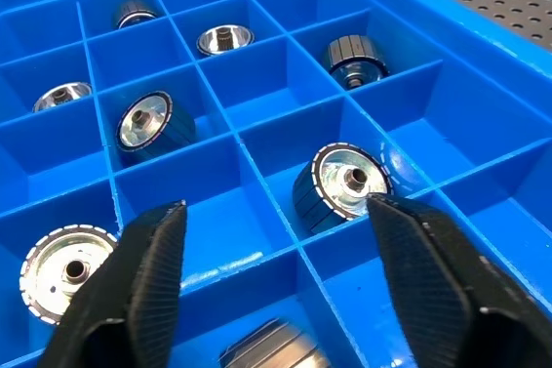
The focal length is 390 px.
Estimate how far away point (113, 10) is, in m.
0.259
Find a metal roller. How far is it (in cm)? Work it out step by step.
Pixel: (334, 184)
Endpoints: (300, 217), (372, 157)
Size in pixels = sqrt((372 - 300)^2 + (217 - 157)^2) = 94 px
Real size ≈ 4.3 cm
Distance from the camera = focal length * real size / size in pixels = 390 * 4.3 / 94 = 17.8 cm
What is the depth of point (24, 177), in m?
0.206
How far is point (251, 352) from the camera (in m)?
0.125
